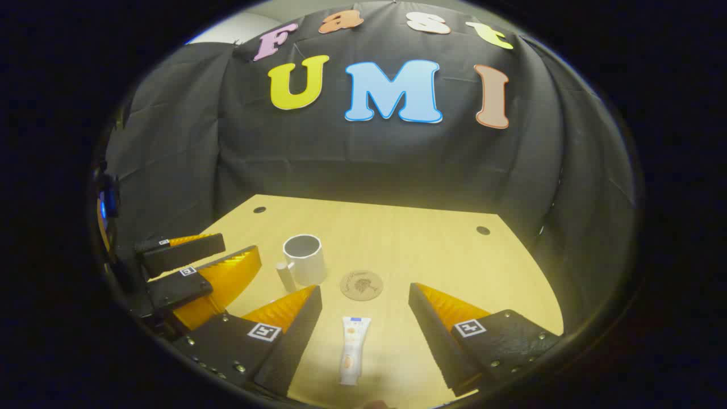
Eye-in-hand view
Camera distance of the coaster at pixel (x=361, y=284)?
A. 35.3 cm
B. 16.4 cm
A. 35.3 cm
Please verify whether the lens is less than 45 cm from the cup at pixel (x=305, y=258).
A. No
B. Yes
B. Yes
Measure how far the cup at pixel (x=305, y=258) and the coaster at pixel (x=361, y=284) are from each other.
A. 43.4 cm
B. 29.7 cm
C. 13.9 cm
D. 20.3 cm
C. 13.9 cm
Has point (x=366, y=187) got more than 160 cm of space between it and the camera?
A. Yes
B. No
B. No
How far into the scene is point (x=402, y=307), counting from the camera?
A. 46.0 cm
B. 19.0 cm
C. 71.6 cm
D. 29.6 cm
D. 29.6 cm
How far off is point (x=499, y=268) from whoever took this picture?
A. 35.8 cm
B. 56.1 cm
A. 35.8 cm
